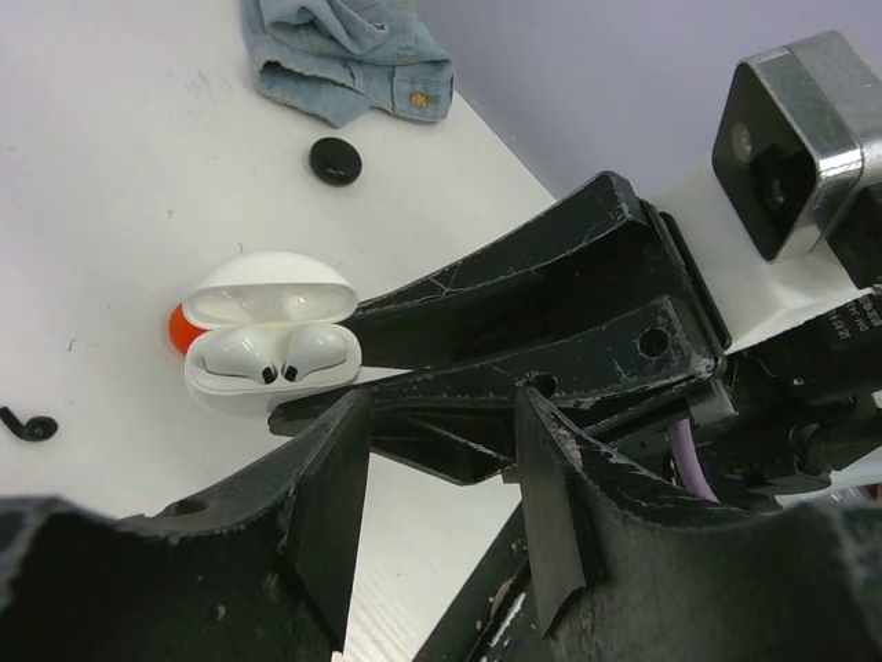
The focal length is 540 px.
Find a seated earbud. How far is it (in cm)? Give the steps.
Position in the image: (317, 348)
Opposite edges: (287, 358), (342, 336)
Span in pixels = √((342 − 287)² + (358 − 336)²) = 59 px
Physical span ≈ 1.7 cm
Depth = focal length × physical span ÷ span in pixels = 540 × 1.7 ÷ 59 = 15.6 cm
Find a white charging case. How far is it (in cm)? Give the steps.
Position in the image: (273, 290)
Opposite edges: (269, 251), (275, 407)
Span in pixels = √((275 − 269)² + (407 − 251)²) = 156 px
Physical span ≈ 4.4 cm
Depth = focal length × physical span ÷ span in pixels = 540 × 4.4 ÷ 156 = 15.2 cm
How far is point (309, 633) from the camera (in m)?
0.08
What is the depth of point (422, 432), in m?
0.17
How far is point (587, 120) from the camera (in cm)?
65.0
